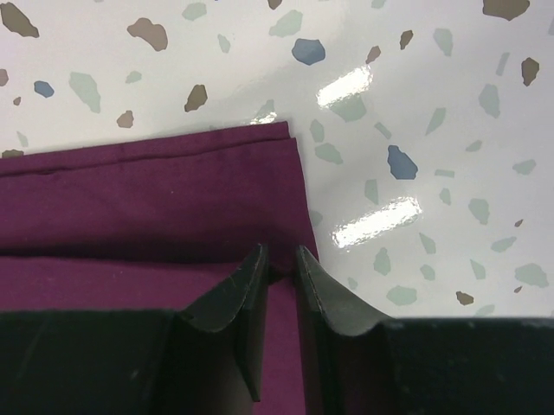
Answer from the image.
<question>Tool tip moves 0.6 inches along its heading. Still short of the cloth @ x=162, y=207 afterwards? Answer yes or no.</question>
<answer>yes</answer>
